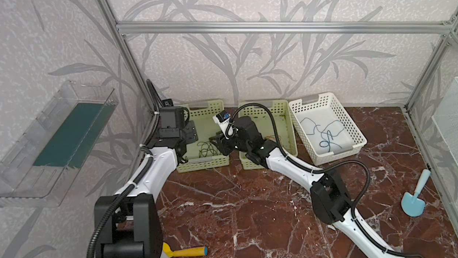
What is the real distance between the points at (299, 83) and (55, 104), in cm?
86.0
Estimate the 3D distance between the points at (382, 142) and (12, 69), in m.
1.174
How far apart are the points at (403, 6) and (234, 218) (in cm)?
92.8
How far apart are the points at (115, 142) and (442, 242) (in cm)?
117.3
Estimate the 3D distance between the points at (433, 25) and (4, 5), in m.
1.222
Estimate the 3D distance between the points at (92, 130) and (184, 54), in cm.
51.4
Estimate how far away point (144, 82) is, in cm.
114.3
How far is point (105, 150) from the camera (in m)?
0.940
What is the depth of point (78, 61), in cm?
80.4
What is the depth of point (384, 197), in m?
0.956
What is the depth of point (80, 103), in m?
0.817
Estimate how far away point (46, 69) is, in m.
0.692
